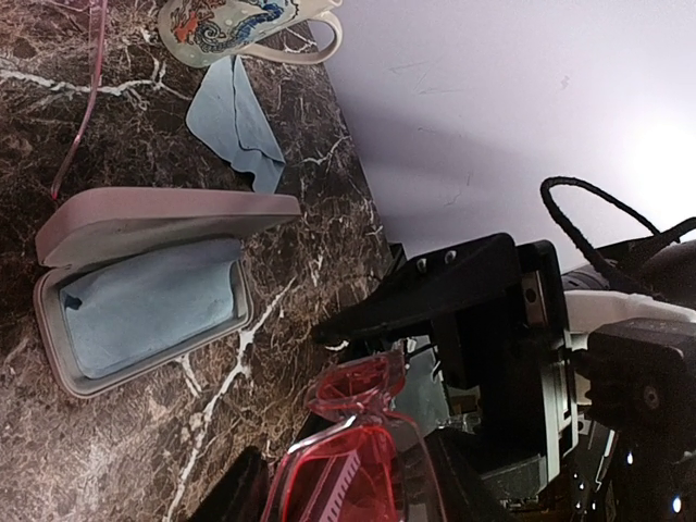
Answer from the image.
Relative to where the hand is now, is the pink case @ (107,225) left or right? Left.
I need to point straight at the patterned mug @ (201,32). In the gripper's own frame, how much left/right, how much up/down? 11.3 cm left; 15.5 cm up.
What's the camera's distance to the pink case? About 12.7 cm.
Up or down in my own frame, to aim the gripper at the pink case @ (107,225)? Up.
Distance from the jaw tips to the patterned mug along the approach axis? About 23.4 cm.
